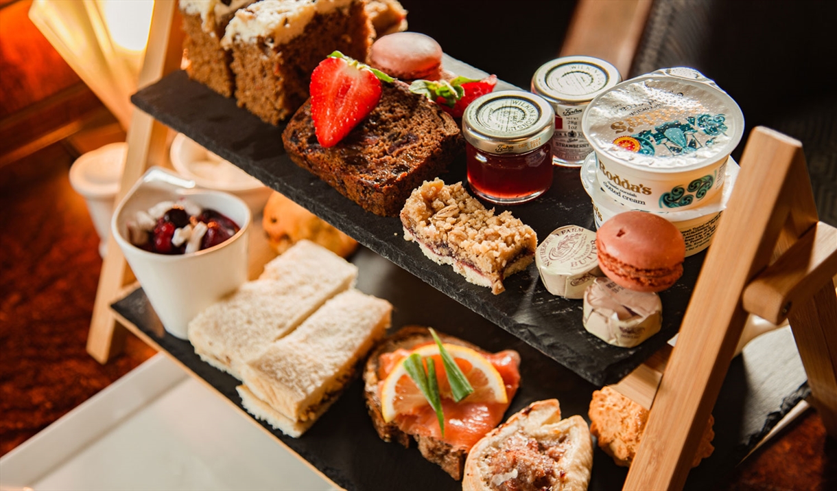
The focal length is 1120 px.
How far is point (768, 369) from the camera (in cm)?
55.3
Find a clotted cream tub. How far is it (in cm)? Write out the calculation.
Pixel: (664, 140)
Edges: (597, 155), (742, 120)
Size in pixels = √((742 − 597)² + (155 − 120)²) = 149 px
Physical size ≈ 5.6 cm
Distance = focal length × physical size ÷ size in pixels = 1120 × 5.6 ÷ 149 = 42.1 cm
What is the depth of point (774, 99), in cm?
69.1
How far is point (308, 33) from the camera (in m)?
0.515
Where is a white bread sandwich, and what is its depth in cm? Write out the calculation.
Pixel: (269, 305)
Edges: (198, 354), (341, 257)
Size in pixels = √((341 − 198)² + (354 − 257)²) = 173 px
Physical size ≈ 8.9 cm
Distance = focal length × physical size ÷ size in pixels = 1120 × 8.9 ÷ 173 = 57.6 cm
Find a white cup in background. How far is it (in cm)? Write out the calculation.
Pixel: (184, 270)
Edges: (159, 167), (186, 337)
Size in pixels = √((186 − 159)² + (337 − 167)²) = 172 px
Physical size ≈ 8.7 cm
Distance = focal length × physical size ÷ size in pixels = 1120 × 8.7 ÷ 172 = 56.7 cm
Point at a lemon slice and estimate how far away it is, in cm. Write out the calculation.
Pixel: (470, 365)
Edges: (381, 392), (498, 372)
Size in pixels = √((498 − 381)² + (392 − 372)²) = 119 px
Physical size ≈ 5.7 cm
Distance = focal length × physical size ÷ size in pixels = 1120 × 5.7 ÷ 119 = 53.6 cm
